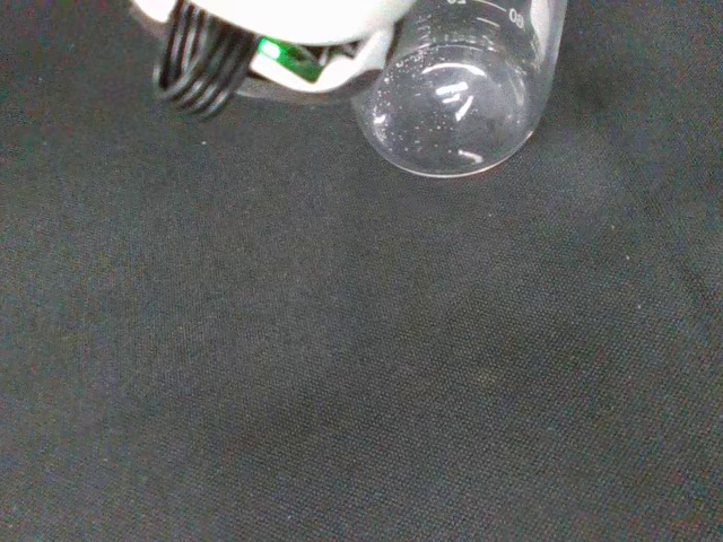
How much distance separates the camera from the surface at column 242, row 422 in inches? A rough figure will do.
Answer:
6
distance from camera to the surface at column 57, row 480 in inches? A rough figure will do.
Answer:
6
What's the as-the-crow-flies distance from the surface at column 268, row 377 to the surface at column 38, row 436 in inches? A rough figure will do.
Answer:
2
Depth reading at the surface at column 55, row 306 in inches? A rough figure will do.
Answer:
7
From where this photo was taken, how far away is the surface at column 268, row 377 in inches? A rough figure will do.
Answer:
6
